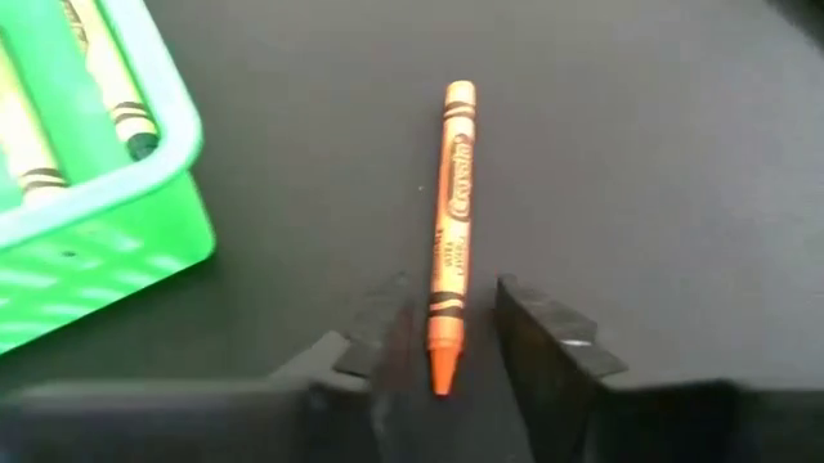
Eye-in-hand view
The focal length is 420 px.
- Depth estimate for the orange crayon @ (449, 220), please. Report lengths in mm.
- 109 mm
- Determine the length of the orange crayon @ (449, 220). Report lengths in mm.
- 88 mm
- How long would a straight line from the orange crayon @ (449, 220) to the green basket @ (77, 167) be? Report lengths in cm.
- 10 cm
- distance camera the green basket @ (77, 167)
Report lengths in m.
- 0.11 m
